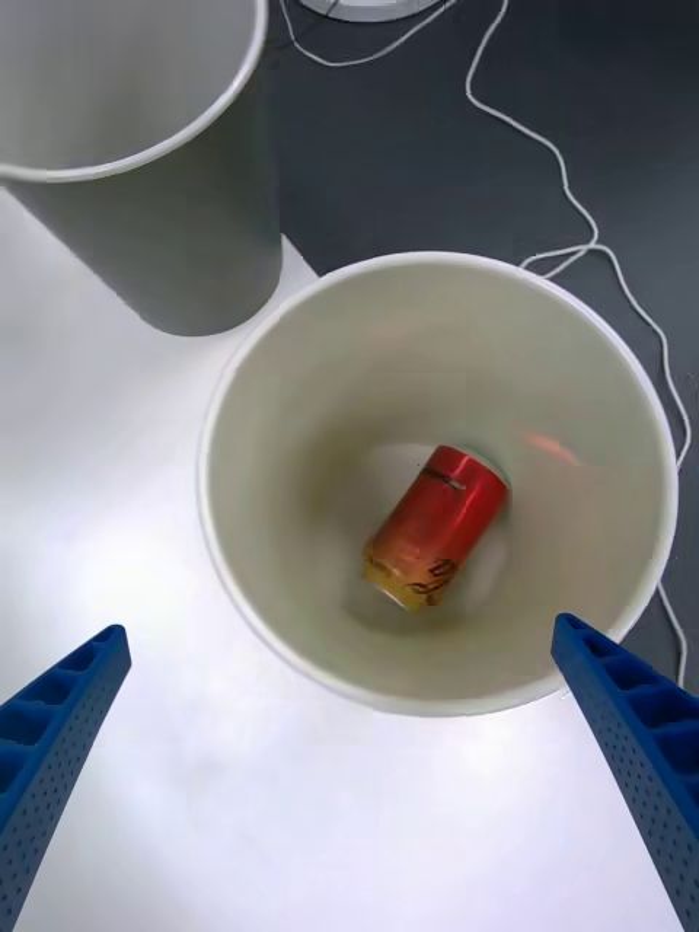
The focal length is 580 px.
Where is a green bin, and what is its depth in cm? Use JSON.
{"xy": [439, 672], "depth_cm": 28.2}
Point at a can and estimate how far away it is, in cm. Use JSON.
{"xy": [436, 527], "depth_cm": 40.8}
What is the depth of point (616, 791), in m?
0.421
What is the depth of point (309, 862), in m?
0.417
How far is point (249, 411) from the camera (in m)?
0.295
